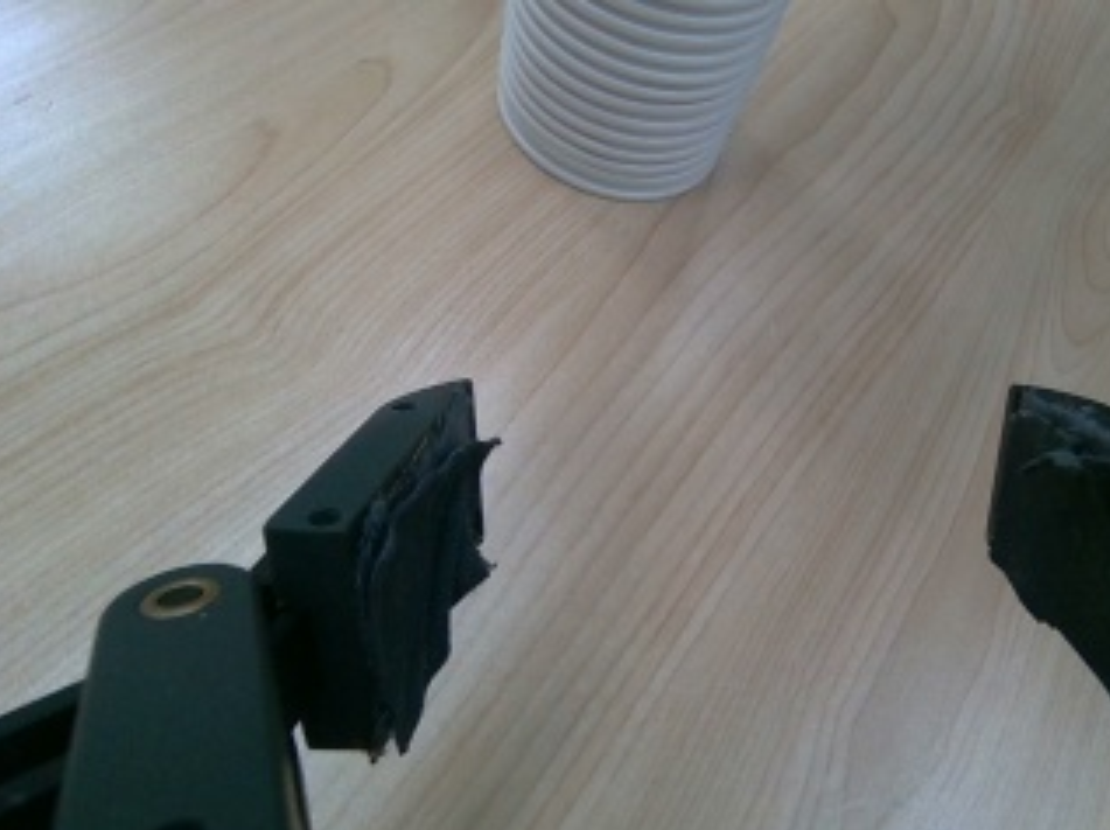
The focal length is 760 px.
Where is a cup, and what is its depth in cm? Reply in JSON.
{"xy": [628, 78], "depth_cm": 19.2}
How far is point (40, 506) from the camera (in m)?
0.152
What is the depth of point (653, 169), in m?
0.218
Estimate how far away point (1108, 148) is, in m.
0.305
